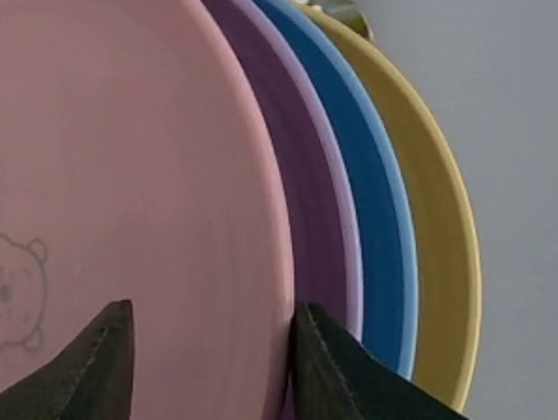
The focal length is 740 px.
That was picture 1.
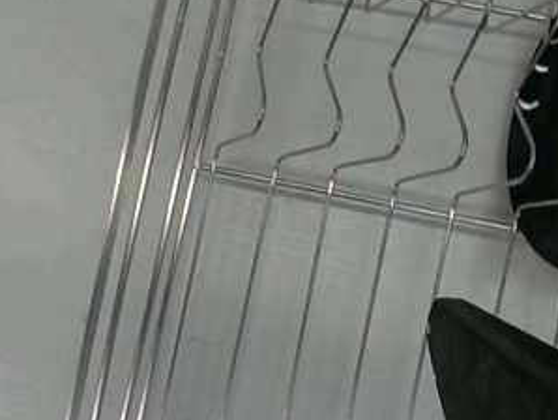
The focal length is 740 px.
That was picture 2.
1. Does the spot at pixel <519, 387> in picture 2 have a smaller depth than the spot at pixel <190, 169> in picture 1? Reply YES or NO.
YES
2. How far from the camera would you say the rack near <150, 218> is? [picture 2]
39.6 centimetres
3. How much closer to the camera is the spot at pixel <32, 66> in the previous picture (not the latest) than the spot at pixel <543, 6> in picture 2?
21.5 centimetres
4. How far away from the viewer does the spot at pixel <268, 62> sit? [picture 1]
16.9 centimetres
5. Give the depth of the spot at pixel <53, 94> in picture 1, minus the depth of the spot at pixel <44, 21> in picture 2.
-22.3 centimetres
